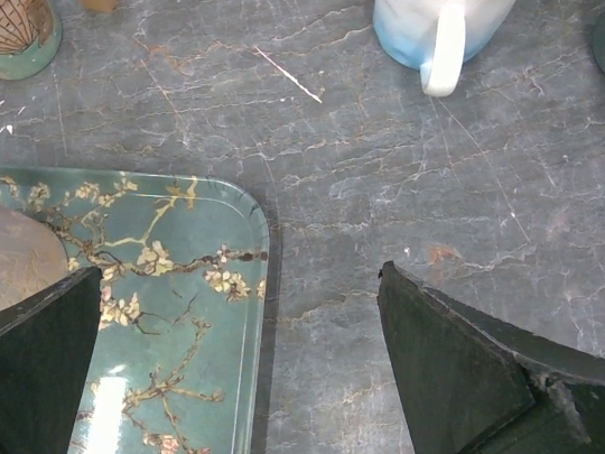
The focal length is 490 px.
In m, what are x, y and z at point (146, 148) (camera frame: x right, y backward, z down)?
(-0.116, -0.347, -0.058)

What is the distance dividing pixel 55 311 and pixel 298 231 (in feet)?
0.765

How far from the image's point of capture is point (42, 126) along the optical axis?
352 millimetres

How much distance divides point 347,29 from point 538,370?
1.093 ft

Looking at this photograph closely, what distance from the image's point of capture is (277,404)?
308 millimetres

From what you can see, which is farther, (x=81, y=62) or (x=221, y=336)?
(x=81, y=62)

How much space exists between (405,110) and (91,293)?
27.4 centimetres

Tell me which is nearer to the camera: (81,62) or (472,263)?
(472,263)

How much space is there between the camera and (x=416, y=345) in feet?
0.398

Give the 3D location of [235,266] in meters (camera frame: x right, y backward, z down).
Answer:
(-0.045, -0.323, 0.026)

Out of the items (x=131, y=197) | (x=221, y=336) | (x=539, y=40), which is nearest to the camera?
(x=221, y=336)

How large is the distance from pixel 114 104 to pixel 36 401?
0.302 m

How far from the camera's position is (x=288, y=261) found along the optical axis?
0.328 m

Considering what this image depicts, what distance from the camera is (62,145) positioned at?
1.143 ft

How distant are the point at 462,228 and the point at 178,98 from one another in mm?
221

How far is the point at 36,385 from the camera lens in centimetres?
9.6

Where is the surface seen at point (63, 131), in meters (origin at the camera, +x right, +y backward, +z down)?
(-0.183, -0.351, -0.073)

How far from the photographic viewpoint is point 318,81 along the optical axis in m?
0.356

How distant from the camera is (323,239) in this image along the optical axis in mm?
331

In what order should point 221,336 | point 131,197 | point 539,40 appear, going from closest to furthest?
point 221,336
point 131,197
point 539,40

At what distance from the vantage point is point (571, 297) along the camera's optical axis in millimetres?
322

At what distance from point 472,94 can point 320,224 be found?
14.0 centimetres

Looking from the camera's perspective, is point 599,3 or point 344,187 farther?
point 599,3
